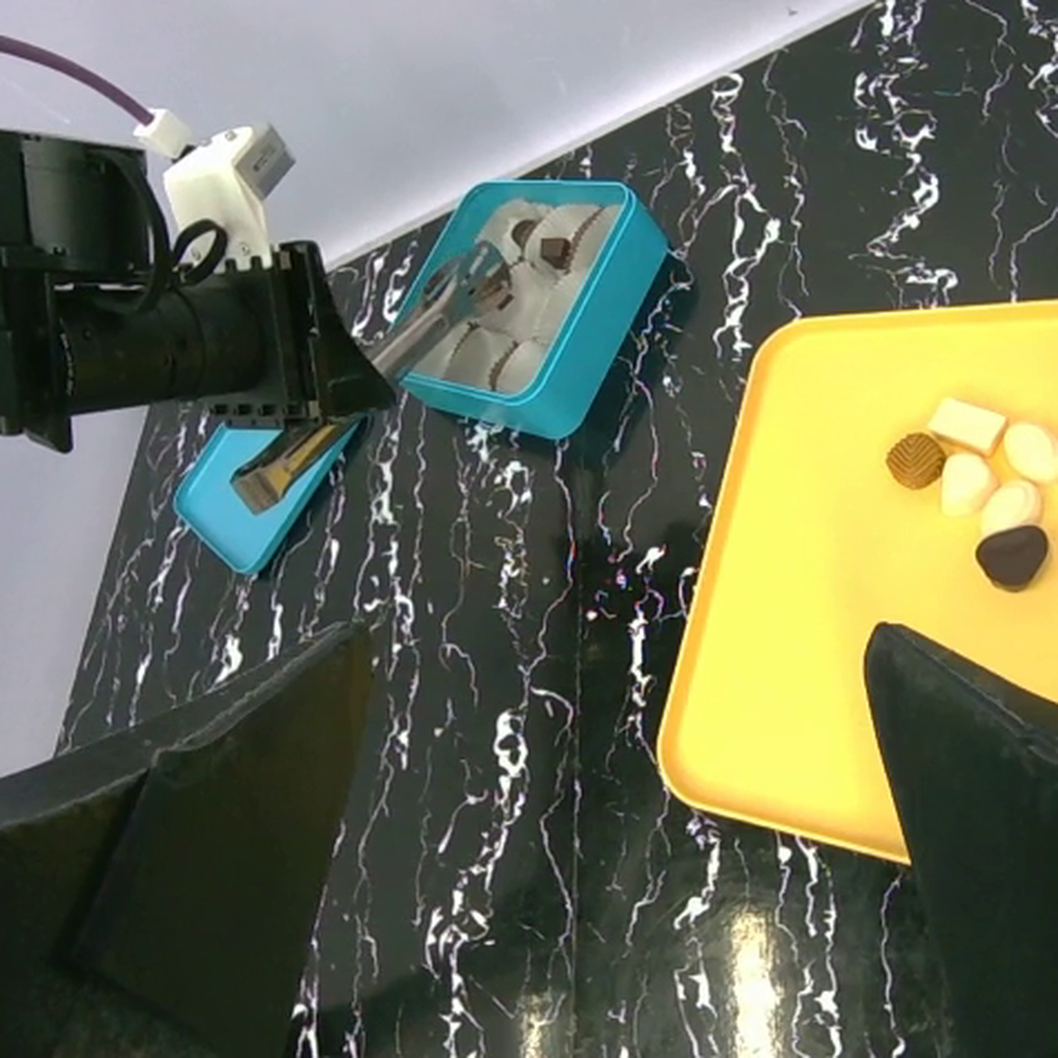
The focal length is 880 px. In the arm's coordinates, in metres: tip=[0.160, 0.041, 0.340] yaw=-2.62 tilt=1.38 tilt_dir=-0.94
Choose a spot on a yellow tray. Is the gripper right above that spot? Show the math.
Yellow tray: at (823, 551)
Going straight down, the gripper lands at: (983, 854)
Offset right in the image ≈ -0.056 m
Offset up in the image ≈ 0.168 m
Image right, in the arm's axes = (cos(yaw), sin(yaw)) = (cos(-2.62), sin(-2.62)) = (-0.867, -0.498)
Image up, in the arm's axes = (-sin(yaw), cos(yaw)) = (0.498, -0.867)
Move = offset right × image right + offset up × image up = -0.056 × (-0.867, -0.498) + 0.168 × (0.498, -0.867) = (0.132, -0.118) m
Goal = tip + move = (0.160, 0.041) + (0.132, -0.118) = (0.292, -0.077) m
Distance to move = √(0.132² + (-0.118)²) = 0.177 m
Lined up (within 0.02 m)? 0.177 ≥ 0.02, so no
